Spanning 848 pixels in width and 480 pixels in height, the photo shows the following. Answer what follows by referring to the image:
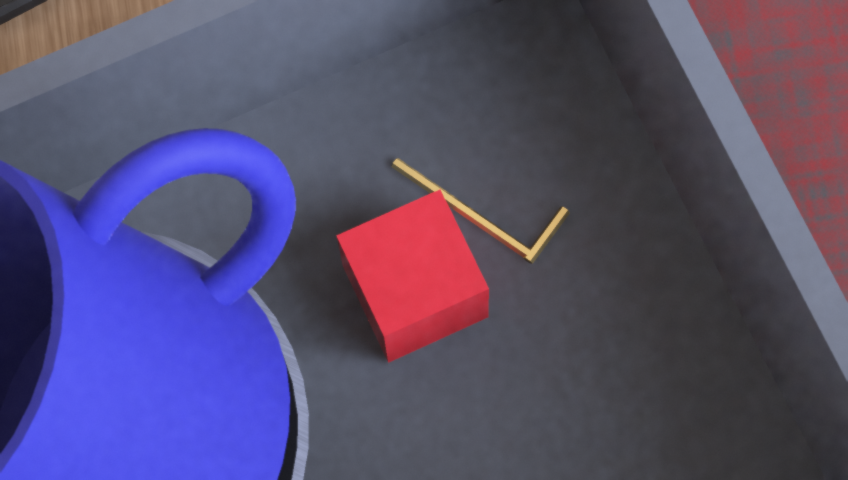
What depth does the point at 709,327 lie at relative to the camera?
626 millimetres

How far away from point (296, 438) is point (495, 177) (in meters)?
0.096

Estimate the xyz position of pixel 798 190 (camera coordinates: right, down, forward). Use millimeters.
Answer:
(105, -14, 642)

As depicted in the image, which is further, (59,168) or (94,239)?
(59,168)

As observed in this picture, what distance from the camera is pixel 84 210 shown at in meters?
0.495

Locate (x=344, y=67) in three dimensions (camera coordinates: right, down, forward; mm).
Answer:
(-22, -49, 647)

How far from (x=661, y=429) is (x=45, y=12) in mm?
212

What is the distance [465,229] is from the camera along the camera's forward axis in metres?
0.635

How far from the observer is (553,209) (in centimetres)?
63.6

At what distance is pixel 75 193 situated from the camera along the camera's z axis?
640mm

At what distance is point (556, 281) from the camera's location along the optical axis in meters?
0.630

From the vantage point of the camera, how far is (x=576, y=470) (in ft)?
2.019

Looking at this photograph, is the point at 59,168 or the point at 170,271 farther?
the point at 59,168

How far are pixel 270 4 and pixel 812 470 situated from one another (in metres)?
0.190

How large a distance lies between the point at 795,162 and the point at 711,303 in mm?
50

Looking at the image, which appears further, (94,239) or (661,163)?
(661,163)

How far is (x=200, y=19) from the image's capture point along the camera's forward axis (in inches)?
22.71
